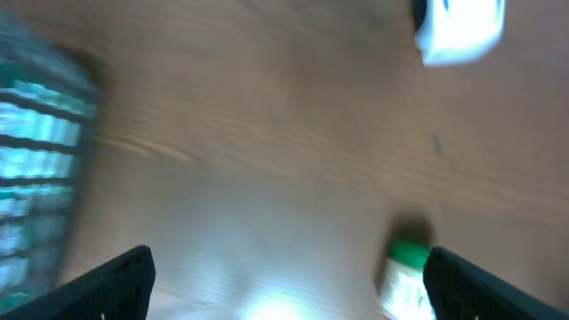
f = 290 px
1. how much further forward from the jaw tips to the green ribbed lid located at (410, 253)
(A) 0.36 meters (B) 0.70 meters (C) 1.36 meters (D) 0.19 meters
D
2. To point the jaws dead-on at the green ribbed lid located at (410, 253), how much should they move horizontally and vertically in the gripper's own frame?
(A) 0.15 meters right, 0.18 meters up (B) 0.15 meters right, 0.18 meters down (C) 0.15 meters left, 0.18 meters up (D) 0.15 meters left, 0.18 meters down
B
